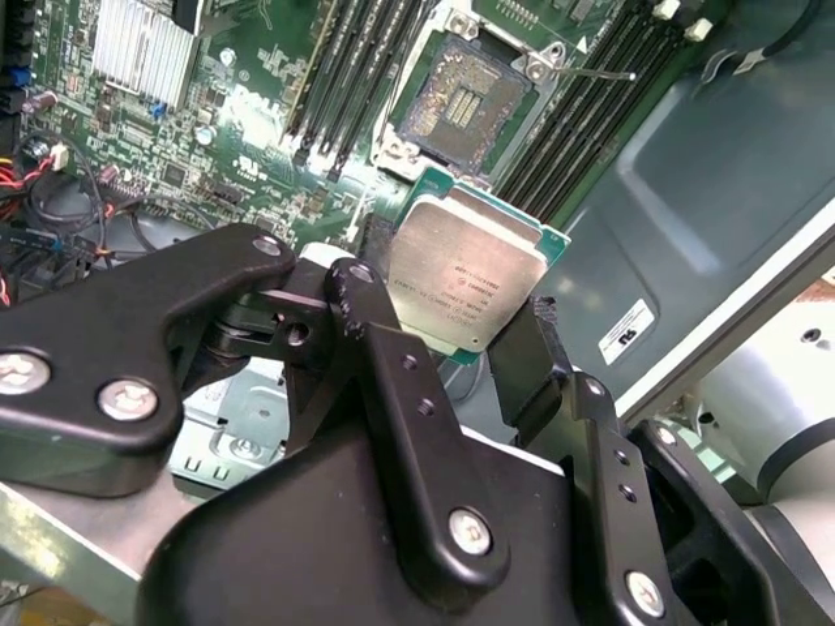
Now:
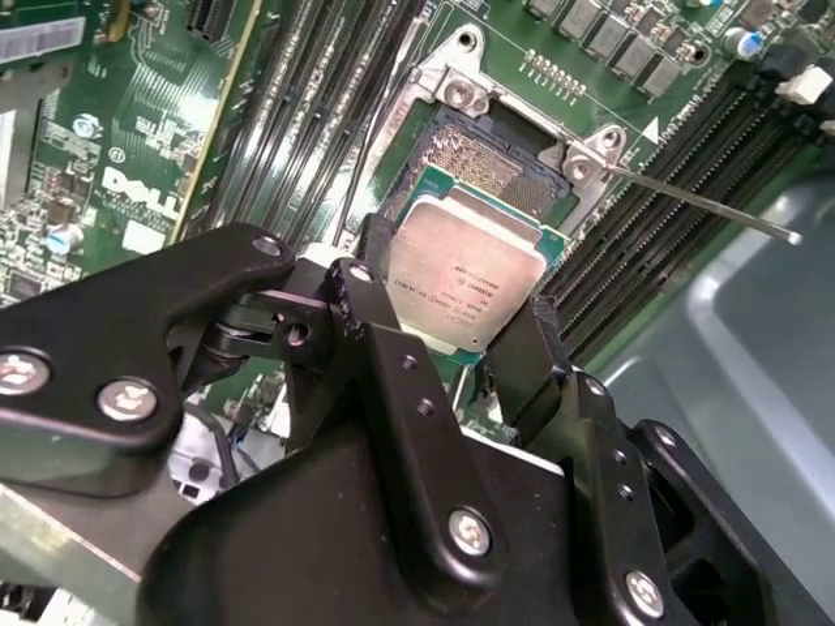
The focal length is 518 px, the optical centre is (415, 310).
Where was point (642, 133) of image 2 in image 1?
[576, 47]
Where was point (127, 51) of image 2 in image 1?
[256, 6]
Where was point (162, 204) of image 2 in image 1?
[270, 108]
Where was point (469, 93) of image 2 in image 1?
[465, 23]
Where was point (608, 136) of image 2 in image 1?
[554, 50]
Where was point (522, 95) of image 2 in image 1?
[498, 24]
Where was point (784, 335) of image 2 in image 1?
[667, 168]
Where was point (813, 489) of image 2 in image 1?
[669, 238]
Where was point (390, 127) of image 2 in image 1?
[417, 48]
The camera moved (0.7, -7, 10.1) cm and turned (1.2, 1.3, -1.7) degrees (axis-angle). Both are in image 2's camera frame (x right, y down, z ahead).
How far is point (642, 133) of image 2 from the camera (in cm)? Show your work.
Match in image 1: (576, 47)
Lens distortion: small
Without the rotation = (576, 47) rotated by (-1.2, -1.3, 1.7) degrees = (569, 67)
Shift in x = 569 - 642 = -73 px
Pixels from centre = 569 - 415 = 154 px
Depth = (focal length * move right - pixels from centre * move ahead) / shift = (518 * 0.7 - 154 * 10.1) / (-73) = (362.6 - 1555.4) / (-73) = -1192.8 / (-73) = 16.3 cm
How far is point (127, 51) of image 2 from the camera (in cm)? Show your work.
Match in image 1: (256, 6)
Lens distortion: small
Without the rotation = (256, 6) rotated by (-1.2, -1.3, 1.7) degrees = (254, 14)
Shift in x = 254 - 127 = 127 px
Pixels from centre = 254 - 415 = -161 px
Depth = (focal length * move right - pixels from centre * move ahead) / shift = (518 * 0.7 - (-161) * 10.1) / 127 = (362.6 - (-1626.1)) / 127 = 1988.7 / 127 = 15.7 cm
